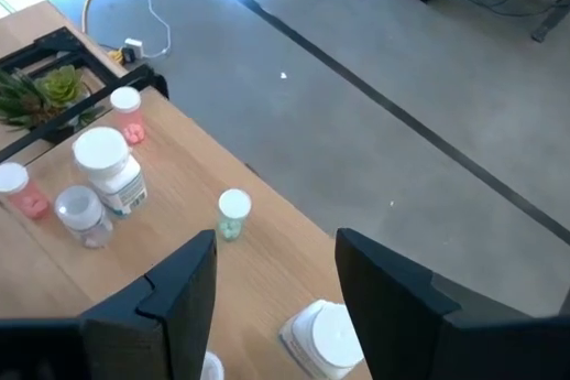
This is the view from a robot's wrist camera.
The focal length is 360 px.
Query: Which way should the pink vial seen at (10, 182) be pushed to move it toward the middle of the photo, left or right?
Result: right
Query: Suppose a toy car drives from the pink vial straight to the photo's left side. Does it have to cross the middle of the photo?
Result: no
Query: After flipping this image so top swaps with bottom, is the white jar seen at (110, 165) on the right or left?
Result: left
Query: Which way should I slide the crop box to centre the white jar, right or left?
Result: left
